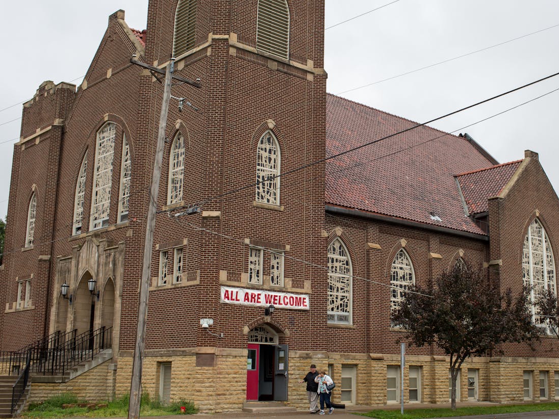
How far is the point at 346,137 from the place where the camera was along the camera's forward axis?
108ft

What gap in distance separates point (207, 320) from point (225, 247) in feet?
7.67

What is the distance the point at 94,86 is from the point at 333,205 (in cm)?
1173

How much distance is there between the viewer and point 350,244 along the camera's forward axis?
28.0 metres

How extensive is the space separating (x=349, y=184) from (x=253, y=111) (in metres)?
6.83

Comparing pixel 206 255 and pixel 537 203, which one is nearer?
pixel 206 255

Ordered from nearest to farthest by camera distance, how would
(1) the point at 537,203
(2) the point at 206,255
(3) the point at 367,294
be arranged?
(2) the point at 206,255 < (3) the point at 367,294 < (1) the point at 537,203

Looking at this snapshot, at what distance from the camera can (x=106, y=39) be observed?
3134 centimetres

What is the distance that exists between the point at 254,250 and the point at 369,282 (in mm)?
6279

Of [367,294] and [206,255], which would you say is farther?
[367,294]

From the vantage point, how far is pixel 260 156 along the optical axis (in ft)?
81.6

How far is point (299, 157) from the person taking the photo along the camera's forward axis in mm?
25772

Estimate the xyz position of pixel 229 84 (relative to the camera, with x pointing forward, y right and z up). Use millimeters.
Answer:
(24062, -1624, 4093)

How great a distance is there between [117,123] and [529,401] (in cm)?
2155

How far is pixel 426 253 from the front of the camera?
101ft

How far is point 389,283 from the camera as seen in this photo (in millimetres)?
29214

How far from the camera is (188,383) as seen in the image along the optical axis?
22.4m

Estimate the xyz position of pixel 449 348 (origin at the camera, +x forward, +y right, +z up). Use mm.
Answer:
(25115, 5846, -4794)

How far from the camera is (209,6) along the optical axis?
81.8 ft

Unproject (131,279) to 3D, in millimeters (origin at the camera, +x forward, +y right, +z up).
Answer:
(25805, -5175, -2433)

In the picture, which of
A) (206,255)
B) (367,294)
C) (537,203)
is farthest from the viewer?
(537,203)

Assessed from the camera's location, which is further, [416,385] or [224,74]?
[416,385]

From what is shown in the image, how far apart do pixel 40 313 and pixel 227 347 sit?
11172 mm
